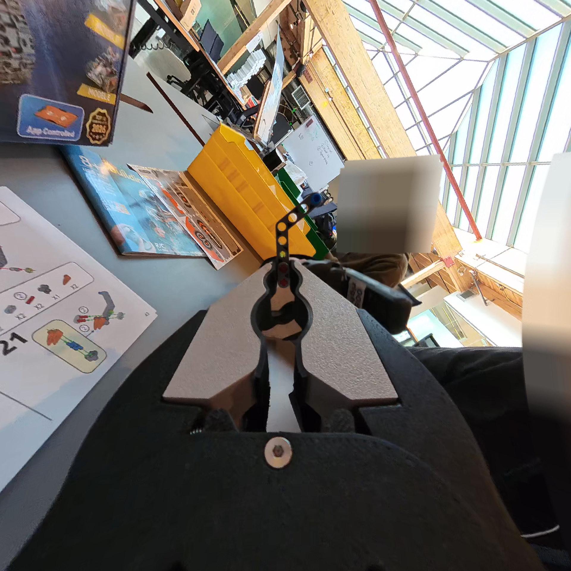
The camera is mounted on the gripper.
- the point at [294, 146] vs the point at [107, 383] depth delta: 339.0 centimetres
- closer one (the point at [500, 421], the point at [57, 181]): the point at [57, 181]
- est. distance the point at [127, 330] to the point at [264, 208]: 34.7 centimetres
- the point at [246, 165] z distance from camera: 42.7 centimetres
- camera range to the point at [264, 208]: 46.1 centimetres
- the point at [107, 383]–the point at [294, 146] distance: 400.4 centimetres
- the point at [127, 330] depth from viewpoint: 17.4 centimetres
